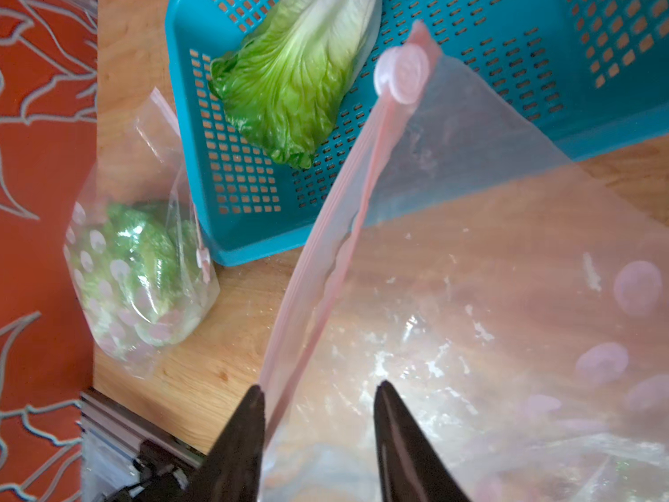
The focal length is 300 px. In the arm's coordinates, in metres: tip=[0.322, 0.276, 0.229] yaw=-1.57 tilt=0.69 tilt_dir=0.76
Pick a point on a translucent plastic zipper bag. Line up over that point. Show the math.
Translucent plastic zipper bag: pixel (558, 333)
Spot straight below the gripper: (435, 292)
Offset right in the image ~ 0.092 m
Offset up in the image ~ -0.021 m
Image right, in the arm's axes = (cos(yaw), sin(yaw)) = (cos(-1.57), sin(-1.57)) = (0.001, -1.000)
Image up, in the arm's axes = (-sin(yaw), cos(yaw)) = (1.000, 0.001)
Move = offset right * image right + offset up * image up = 0.092 * (0.001, -1.000) + (-0.021) * (1.000, 0.001) = (-0.021, -0.092) m
New position = tip + move = (0.322, 0.276) + (-0.021, -0.092) = (0.301, 0.184) m
Length of the move = sqrt((-0.021)**2 + (-0.092)**2) = 0.094 m
Lined up before moving (within 0.02 m)? 0.094 >= 0.02, so no
